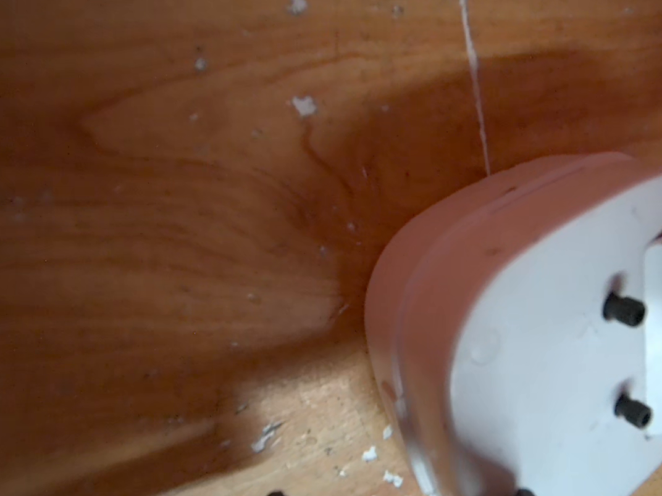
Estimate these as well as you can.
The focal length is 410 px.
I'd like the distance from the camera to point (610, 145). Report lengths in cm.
12.4
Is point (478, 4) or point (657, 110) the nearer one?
point (478, 4)
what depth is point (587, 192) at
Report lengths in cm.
8.6
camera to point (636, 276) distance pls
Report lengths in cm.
8.9
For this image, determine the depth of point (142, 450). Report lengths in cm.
9.5
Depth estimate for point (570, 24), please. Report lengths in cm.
10.9
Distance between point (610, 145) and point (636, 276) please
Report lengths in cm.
5.3
